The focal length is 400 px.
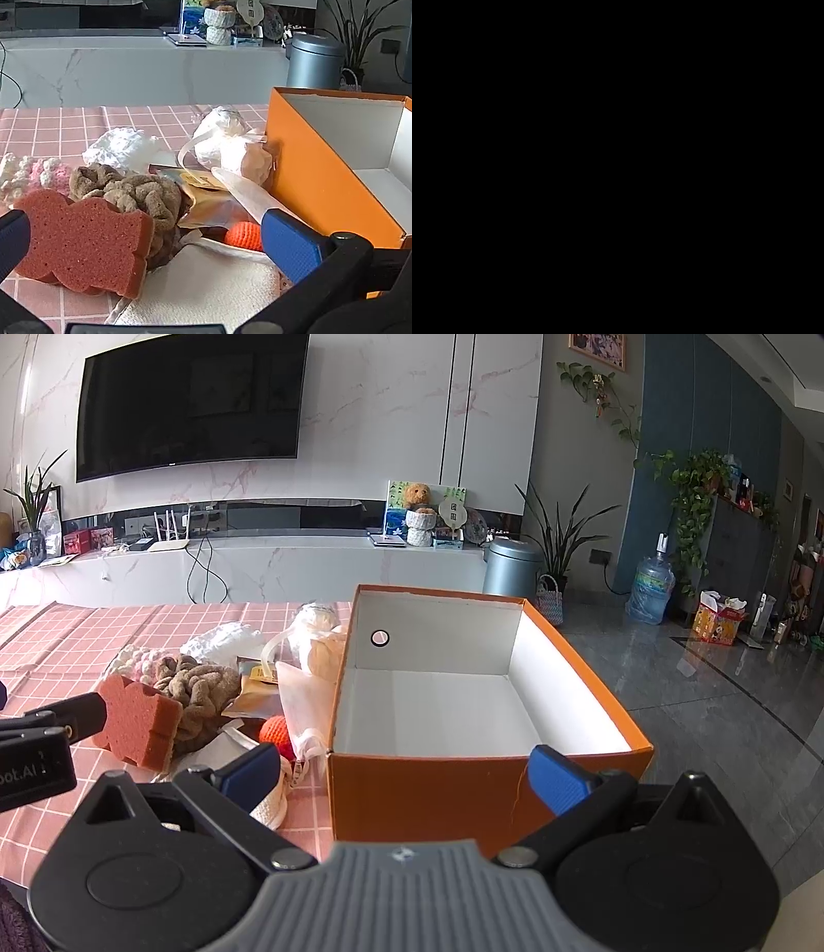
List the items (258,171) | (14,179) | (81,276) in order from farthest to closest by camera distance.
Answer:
(258,171)
(14,179)
(81,276)

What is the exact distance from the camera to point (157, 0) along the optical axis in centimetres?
176.1

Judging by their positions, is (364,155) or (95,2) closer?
(364,155)

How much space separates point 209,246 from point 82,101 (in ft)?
4.692

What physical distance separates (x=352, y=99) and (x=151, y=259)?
33.0cm

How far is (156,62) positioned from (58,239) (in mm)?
1435

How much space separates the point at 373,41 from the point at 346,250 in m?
2.456

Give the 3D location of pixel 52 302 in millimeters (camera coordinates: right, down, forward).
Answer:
(-118, 113, 295)

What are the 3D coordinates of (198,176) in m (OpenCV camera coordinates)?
(-0.008, 0.010, 0.438)

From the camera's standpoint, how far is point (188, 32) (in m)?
1.842

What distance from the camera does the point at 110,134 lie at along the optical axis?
50.2 cm

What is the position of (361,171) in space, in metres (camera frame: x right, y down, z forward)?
(0.225, 0.010, 0.551)

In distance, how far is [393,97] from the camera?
51.4 cm

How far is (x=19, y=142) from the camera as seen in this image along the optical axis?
1.746 feet

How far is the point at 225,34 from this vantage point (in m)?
1.761

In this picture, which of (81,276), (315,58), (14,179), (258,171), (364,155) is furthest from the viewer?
(315,58)

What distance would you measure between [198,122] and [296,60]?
3.743ft

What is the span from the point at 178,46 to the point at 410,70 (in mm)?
1643

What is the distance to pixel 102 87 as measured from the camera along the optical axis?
1619mm

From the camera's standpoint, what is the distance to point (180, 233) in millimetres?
361

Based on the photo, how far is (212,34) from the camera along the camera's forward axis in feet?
5.802

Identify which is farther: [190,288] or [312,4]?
[312,4]
